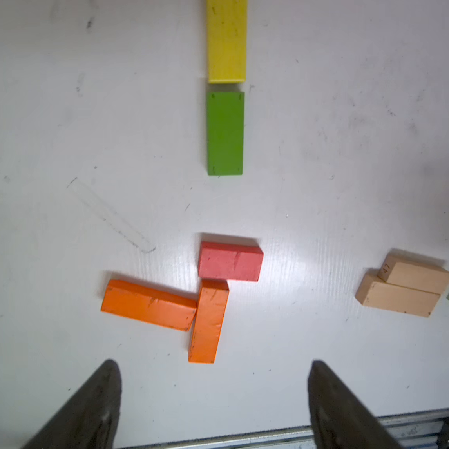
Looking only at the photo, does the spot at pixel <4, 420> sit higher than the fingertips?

no

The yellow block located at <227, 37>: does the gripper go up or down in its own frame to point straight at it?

up

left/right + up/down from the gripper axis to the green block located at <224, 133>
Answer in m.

0.01m to the right, then 0.06m up

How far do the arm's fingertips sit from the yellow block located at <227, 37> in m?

0.20m

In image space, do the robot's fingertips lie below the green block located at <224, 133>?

yes

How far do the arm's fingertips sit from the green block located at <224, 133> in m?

0.17m

